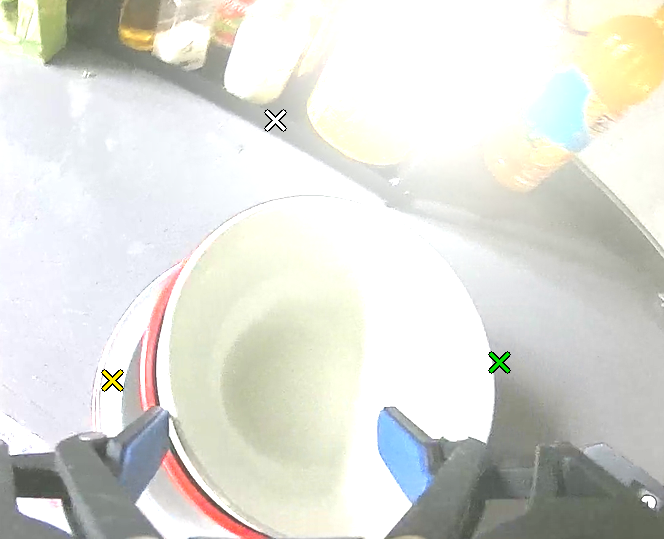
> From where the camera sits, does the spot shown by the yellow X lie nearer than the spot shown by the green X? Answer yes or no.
Yes
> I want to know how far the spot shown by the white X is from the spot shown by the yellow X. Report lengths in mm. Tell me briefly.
Best guess: 247 millimeters.
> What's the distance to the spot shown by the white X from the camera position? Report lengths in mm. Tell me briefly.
About 369 millimeters.
